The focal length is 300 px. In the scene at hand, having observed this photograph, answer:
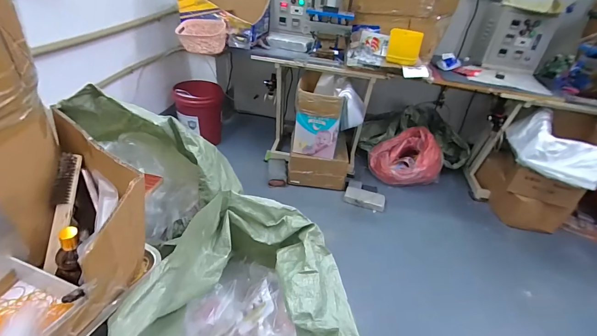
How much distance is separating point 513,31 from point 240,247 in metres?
1.84

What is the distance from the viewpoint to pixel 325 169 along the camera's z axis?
67.25 inches

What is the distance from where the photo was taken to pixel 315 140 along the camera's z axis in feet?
5.36

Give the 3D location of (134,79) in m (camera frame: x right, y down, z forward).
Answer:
(-0.856, -0.462, 1.585)

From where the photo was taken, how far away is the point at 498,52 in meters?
1.73

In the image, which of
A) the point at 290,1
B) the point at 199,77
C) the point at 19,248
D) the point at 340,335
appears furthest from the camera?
the point at 199,77

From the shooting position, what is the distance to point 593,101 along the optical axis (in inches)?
58.96

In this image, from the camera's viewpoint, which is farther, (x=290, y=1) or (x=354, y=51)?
(x=290, y=1)

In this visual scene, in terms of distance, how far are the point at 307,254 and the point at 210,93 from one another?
151.1 centimetres

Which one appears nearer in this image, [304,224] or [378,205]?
[304,224]

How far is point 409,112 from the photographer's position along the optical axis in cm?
189.7

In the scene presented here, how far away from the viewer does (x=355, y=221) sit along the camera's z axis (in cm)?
172.0

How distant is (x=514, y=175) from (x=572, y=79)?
1.837 ft

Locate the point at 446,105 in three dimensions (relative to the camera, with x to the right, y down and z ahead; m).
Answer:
(1.054, -0.446, 2.172)

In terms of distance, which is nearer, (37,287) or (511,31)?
(37,287)

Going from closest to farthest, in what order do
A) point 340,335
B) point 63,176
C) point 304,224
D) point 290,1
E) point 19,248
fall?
point 19,248
point 63,176
point 340,335
point 304,224
point 290,1

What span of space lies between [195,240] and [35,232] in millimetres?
245

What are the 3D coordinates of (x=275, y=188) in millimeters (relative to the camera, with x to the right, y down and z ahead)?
(-132, 119, 1738)

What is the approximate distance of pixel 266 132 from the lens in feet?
6.68

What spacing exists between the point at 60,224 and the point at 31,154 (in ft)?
0.37

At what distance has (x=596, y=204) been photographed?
5.959ft

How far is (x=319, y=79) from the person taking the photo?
1.86 metres

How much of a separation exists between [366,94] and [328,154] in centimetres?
40.8
